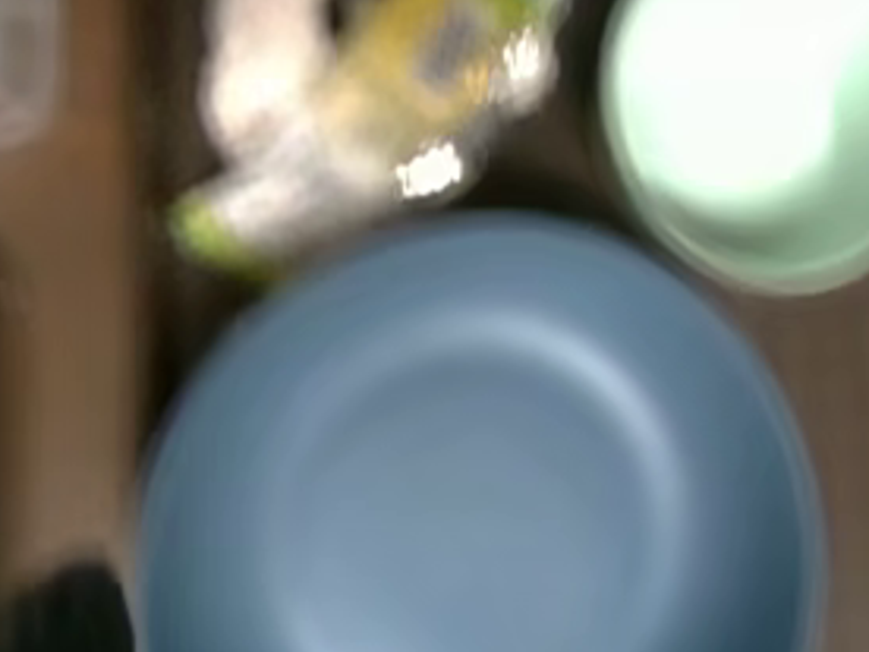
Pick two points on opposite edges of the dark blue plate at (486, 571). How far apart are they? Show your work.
Physical size ≈ 19.9 cm
Edges: (146, 511), (817, 511)
Size in pixels = 817 − 146 = 671 px
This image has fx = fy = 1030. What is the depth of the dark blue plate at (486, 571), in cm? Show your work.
Depth = focal length × physical size ÷ size in pixels = 1030 × 19.9 ÷ 671 = 30.5 cm
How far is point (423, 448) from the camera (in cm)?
33.7
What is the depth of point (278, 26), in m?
0.322
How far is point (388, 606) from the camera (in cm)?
32.7
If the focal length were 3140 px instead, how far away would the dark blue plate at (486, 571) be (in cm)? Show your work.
Depth = focal length × physical size ÷ size in pixels = 3140 × 19.9 ÷ 671 = 93.1 cm
